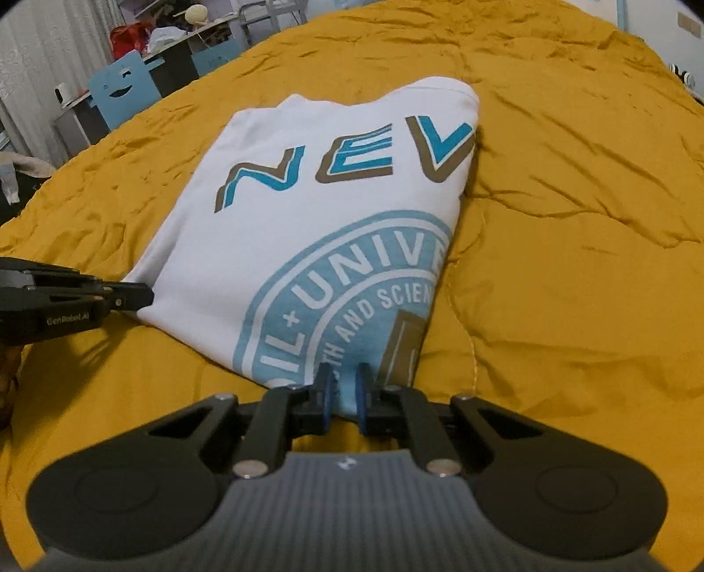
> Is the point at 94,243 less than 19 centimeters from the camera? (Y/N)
N
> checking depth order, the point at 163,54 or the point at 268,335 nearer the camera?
point at 268,335
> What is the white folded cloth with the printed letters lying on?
A mustard-yellow quilt.
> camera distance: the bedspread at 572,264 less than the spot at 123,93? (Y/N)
Y
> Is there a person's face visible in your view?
No, there isn't one.
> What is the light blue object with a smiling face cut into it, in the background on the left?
It looks like the backrest of a chair.
